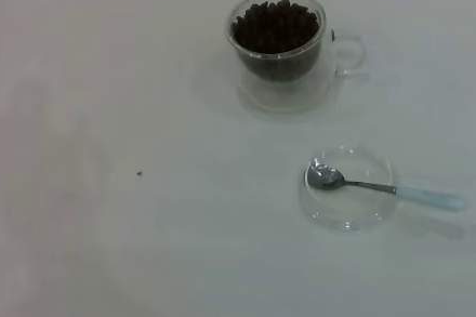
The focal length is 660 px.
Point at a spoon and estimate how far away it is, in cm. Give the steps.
Pixel: (322, 176)
Opposite edges: (308, 173), (461, 209)
Span in pixels = √((461 − 308)² + (209 − 173)²) = 157 px
Actual span ≈ 13.5 cm
Distance from the camera = focal length × actual span ÷ span in pixels = 660 × 13.5 ÷ 157 = 56.8 cm
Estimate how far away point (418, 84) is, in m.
0.629
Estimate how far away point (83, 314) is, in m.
0.516
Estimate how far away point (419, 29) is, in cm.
66.8
